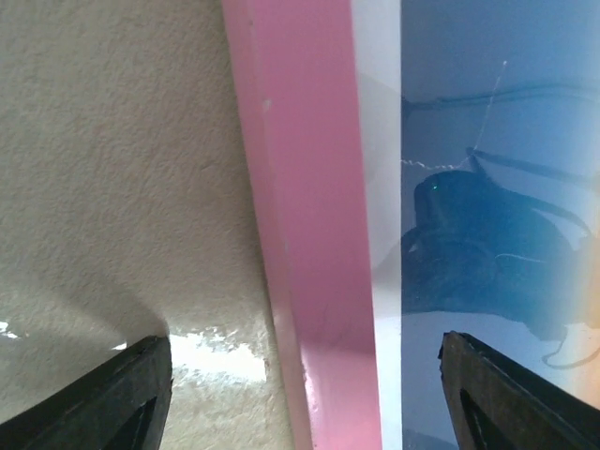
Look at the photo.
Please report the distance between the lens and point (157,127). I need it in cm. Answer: About 8.3 cm
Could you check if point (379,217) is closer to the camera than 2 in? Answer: Nope
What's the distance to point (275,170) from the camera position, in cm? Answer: About 6.9 cm
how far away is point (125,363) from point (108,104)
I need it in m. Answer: About 0.055 m
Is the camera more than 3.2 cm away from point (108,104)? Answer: Yep
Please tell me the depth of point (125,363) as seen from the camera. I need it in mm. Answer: About 75 mm
